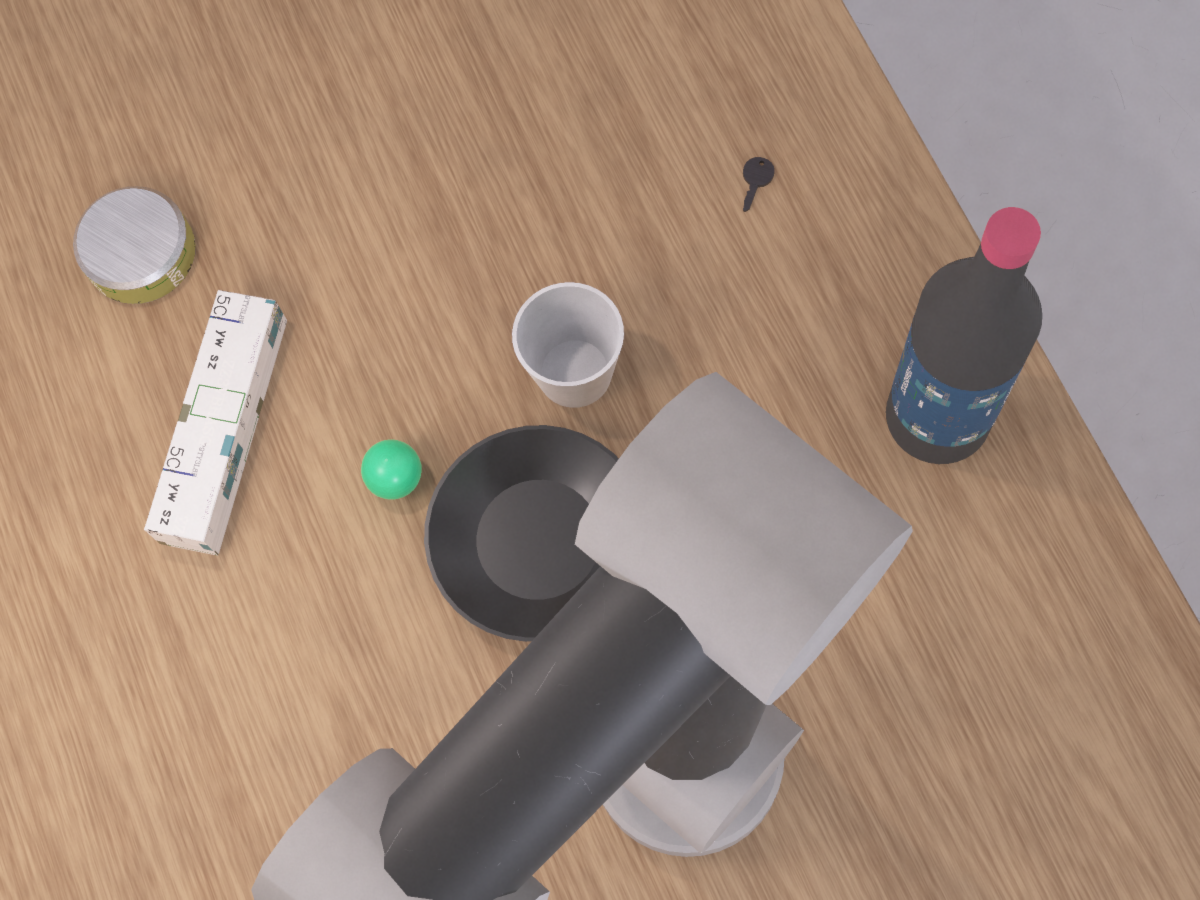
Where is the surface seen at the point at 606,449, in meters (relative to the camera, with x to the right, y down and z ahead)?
(0.005, 0.000, 1.209)

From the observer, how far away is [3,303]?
129.6cm

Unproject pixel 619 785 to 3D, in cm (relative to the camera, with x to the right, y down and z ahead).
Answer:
(0.9, 15.2, 77.2)

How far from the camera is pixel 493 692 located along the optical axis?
2.542 feet

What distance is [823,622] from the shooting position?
678 millimetres

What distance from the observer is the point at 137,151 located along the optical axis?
1332 millimetres

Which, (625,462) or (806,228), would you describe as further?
(806,228)

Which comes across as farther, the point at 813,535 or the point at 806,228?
the point at 806,228

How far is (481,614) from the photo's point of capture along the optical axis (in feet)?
3.872

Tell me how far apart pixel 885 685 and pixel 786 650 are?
20.02 inches

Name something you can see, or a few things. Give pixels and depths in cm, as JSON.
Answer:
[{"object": "cup", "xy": [569, 342], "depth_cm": 125.8}, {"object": "box", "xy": [216, 423], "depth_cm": 121.4}]

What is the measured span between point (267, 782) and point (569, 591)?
0.245 m

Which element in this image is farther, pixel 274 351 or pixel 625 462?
pixel 274 351

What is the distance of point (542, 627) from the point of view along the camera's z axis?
1.176 meters

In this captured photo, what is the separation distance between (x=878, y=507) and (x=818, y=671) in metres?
0.485

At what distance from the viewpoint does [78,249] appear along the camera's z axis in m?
1.268

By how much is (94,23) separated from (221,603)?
49.8 cm

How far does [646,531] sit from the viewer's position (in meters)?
0.700
